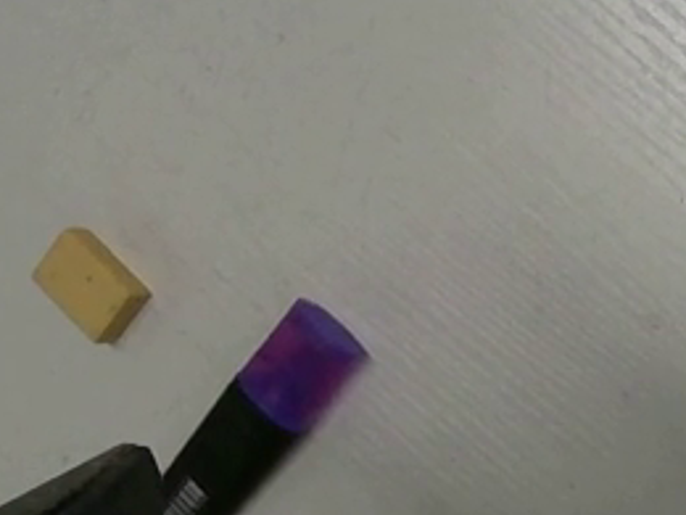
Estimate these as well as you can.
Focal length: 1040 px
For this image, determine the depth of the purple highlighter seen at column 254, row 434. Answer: Roughly 31.5 cm from the viewpoint.
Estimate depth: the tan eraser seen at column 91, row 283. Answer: Close to 34.2 cm.
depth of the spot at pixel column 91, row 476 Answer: The spot at pixel column 91, row 476 sits about 13.0 cm away.
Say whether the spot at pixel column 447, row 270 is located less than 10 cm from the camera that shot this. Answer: no
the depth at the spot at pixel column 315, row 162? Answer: It's about 32.3 cm away.
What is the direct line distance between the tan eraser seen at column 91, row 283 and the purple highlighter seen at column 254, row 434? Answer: Straight line: 7.4 cm.
